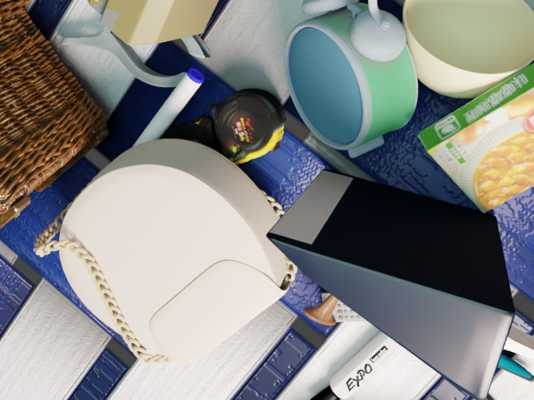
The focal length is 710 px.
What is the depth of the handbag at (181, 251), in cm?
70.4
